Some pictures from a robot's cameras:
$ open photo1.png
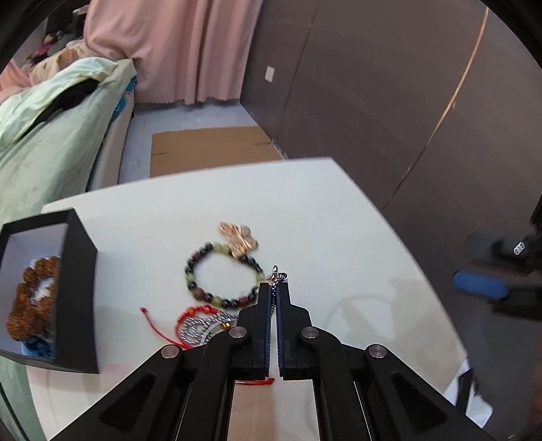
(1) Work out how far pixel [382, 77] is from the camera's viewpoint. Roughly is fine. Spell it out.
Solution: Fifty-two centimetres.
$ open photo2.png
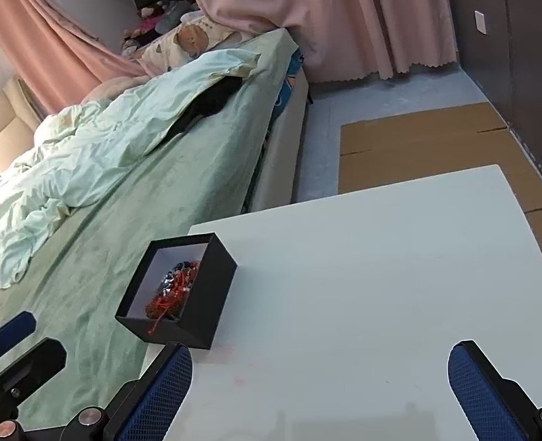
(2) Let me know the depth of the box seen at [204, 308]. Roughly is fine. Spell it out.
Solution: Thirty-four centimetres.
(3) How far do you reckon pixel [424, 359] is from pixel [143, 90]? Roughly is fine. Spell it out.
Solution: One hundred forty centimetres.
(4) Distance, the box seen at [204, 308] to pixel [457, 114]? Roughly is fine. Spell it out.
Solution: One hundred twenty-eight centimetres.
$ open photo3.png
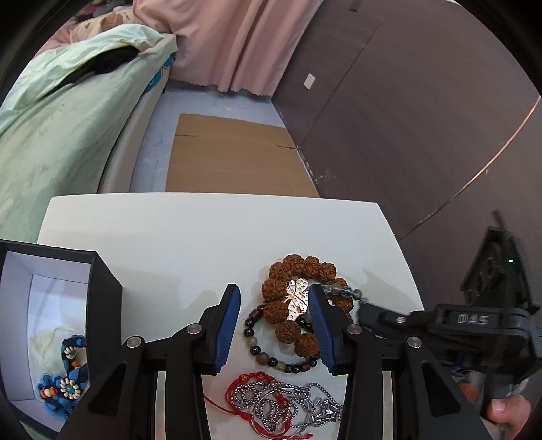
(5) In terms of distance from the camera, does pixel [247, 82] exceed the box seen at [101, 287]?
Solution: Yes.
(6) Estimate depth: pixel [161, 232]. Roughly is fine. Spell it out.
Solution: Sixteen centimetres.
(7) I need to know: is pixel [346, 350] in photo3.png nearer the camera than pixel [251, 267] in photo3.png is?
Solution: Yes.
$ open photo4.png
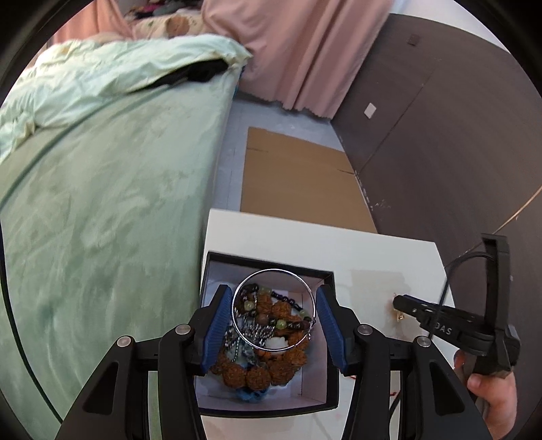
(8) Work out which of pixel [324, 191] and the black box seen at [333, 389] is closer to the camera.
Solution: The black box seen at [333, 389].
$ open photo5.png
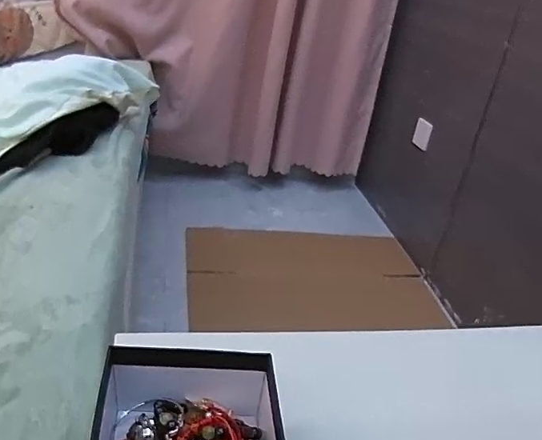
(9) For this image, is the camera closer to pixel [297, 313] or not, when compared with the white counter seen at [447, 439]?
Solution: No.
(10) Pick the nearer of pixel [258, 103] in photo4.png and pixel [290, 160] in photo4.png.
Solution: Pixel [290, 160] in photo4.png.
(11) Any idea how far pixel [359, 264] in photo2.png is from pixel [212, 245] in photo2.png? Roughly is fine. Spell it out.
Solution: Sixteen centimetres.
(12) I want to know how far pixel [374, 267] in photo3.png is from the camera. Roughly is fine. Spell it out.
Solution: Twenty-three centimetres.
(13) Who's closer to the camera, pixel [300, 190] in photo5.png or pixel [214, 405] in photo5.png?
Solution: Pixel [214, 405] in photo5.png.
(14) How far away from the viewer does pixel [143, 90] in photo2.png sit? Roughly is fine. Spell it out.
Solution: One hundred twenty-eight centimetres.
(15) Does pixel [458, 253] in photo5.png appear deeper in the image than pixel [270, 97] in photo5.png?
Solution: No.
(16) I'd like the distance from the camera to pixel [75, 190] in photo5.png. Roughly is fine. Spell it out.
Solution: Sixty-three centimetres.
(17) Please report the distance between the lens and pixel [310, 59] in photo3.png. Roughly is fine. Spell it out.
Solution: Ninety-two centimetres.
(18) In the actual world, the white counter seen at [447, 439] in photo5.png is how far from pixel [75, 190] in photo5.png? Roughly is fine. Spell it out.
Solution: Fifty-four centimetres.
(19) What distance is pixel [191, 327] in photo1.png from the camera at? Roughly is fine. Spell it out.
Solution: Fourteen centimetres.
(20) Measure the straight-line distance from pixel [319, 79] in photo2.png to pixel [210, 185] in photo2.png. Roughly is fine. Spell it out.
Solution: One hundred twenty-seven centimetres.
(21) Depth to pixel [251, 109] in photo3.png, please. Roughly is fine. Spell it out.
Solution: One hundred twenty-three centimetres.
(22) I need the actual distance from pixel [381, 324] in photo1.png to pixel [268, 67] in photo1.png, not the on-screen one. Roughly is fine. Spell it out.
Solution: One hundred thirty-eight centimetres.
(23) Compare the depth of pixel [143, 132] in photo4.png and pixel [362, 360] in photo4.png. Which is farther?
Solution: Pixel [143, 132] in photo4.png.
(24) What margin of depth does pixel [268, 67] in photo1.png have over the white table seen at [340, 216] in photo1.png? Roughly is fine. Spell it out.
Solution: Eighty-four centimetres.
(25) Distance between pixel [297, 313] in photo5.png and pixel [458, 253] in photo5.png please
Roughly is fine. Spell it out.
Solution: Forty-six centimetres.
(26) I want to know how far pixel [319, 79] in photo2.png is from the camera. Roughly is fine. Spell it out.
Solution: One hundred sixty-four centimetres.
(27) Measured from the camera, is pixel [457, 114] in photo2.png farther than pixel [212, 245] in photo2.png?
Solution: Yes.
